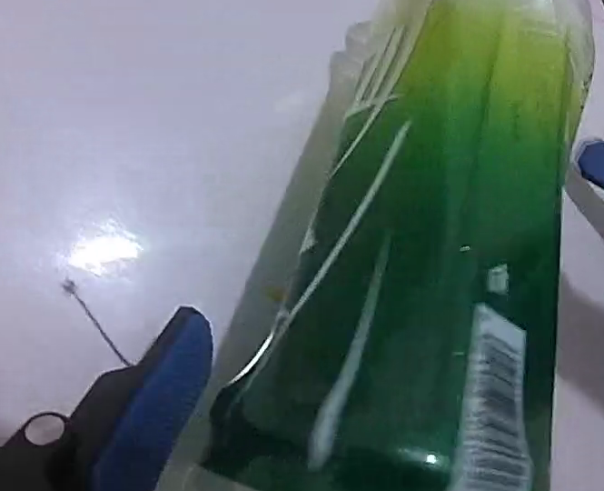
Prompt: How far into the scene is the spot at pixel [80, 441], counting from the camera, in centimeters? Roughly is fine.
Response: Estimated at 8 centimeters.

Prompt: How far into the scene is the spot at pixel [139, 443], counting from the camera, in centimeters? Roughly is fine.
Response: Estimated at 9 centimeters.

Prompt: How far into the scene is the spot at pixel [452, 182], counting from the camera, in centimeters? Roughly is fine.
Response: Estimated at 11 centimeters.

